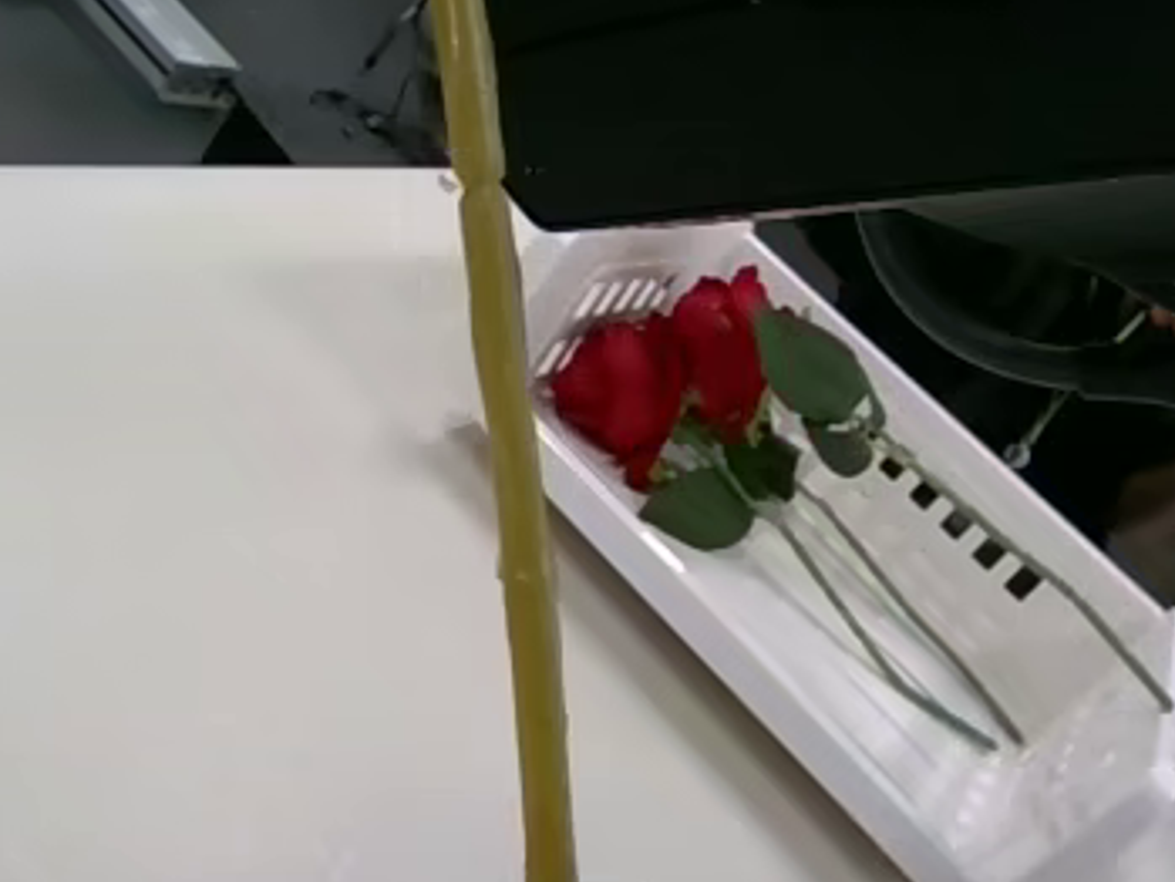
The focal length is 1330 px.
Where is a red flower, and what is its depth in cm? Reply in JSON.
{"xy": [627, 392], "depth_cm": 68.6}
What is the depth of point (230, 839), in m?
0.383
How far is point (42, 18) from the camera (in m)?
2.546
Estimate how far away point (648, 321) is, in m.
0.722
